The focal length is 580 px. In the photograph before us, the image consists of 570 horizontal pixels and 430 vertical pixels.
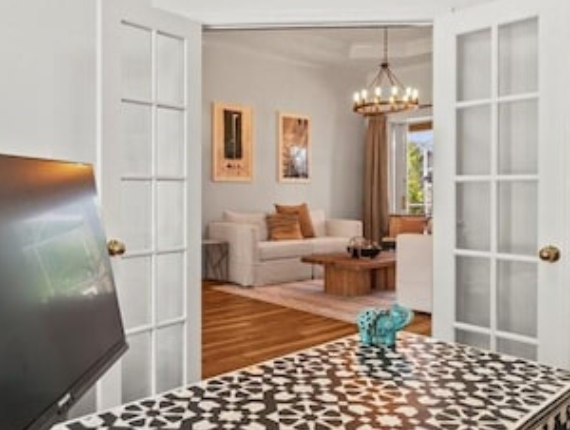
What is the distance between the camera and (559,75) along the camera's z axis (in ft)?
7.98

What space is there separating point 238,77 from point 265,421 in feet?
21.8

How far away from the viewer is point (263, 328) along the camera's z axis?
4.69m

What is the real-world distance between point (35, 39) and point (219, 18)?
89 cm

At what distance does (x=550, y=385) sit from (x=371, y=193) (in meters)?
7.66

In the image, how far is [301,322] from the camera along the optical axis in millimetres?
4902

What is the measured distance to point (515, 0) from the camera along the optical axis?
8.33 feet

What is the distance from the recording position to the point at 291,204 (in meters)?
8.15

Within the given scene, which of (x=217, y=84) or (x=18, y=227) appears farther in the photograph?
(x=217, y=84)

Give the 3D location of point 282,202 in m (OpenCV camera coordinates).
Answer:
(-0.06, -0.18, 8.03)

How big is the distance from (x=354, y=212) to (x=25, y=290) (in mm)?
8411

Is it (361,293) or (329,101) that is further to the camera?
(329,101)

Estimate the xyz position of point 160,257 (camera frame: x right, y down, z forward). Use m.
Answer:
(-0.59, 0.20, 2.70)

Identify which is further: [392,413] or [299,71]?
[299,71]

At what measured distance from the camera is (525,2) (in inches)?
98.9

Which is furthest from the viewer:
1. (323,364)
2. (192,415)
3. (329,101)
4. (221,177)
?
(329,101)

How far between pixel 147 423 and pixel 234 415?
170 mm

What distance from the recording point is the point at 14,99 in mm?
2449

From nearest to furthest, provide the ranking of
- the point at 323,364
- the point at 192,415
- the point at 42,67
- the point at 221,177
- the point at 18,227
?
the point at 18,227 < the point at 192,415 < the point at 323,364 < the point at 42,67 < the point at 221,177

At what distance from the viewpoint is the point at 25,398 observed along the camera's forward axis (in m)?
0.77

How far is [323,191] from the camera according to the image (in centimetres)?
863

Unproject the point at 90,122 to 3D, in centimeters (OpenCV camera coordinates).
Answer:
(-94, -44, 272)

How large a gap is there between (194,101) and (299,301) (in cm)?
332
